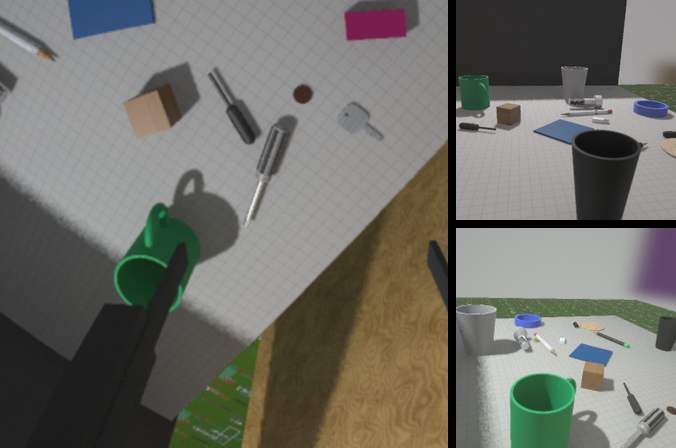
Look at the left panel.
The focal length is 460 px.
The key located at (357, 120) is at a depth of 426 millimetres.
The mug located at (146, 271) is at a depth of 534 millimetres.
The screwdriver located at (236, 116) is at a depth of 439 millimetres.
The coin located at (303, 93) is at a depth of 426 millimetres.
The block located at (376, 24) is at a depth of 365 millimetres.
